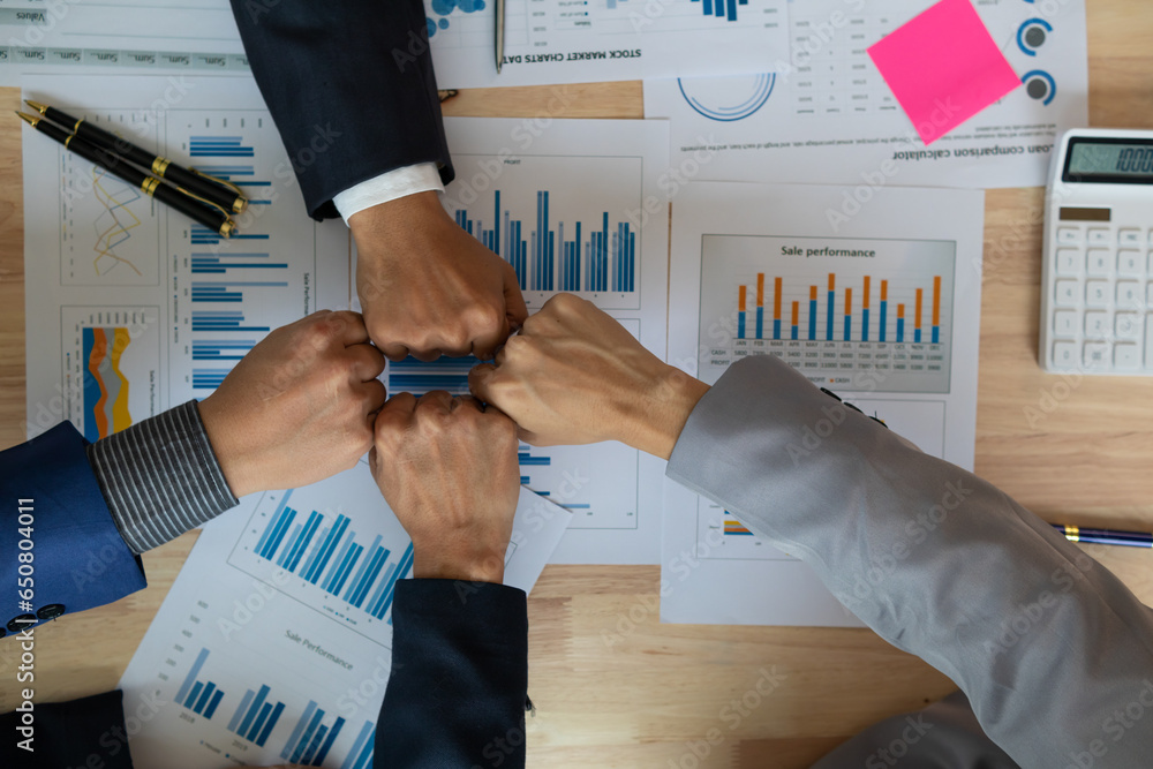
The striped shirt sleeve at (160,477) measures 8.9 cm across.
Along its longest axis, the black fountain pen at (149,161) measures 15.4 cm.
